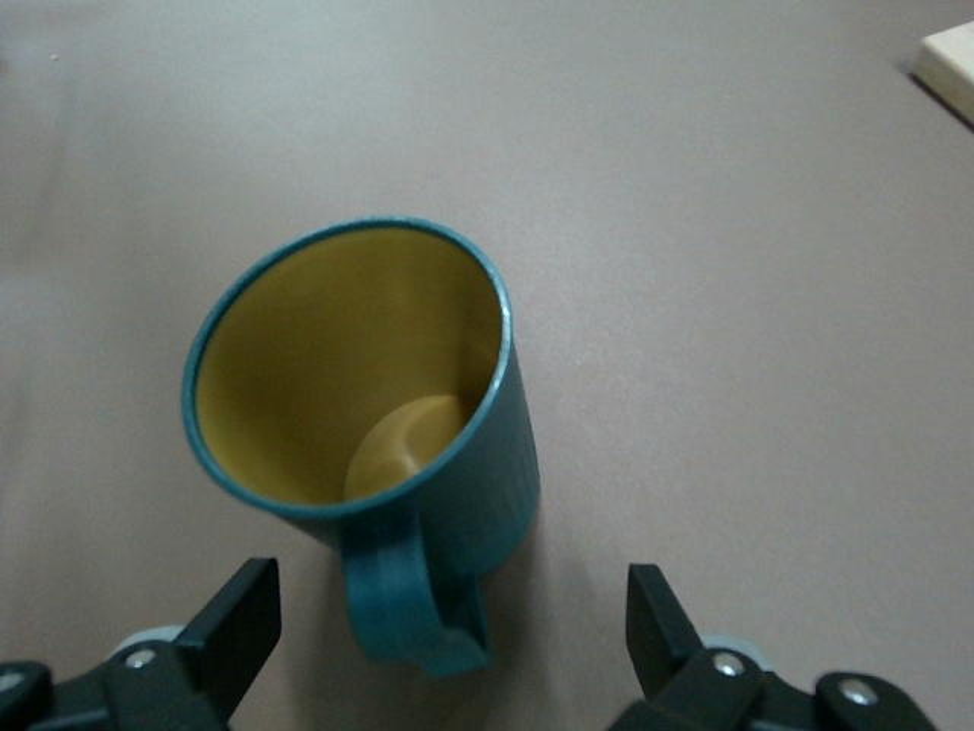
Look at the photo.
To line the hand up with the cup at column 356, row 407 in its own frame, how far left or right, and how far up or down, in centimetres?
3.8 cm to the left, then 4.5 cm up
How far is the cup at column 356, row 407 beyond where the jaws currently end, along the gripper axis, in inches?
About 2.0 in
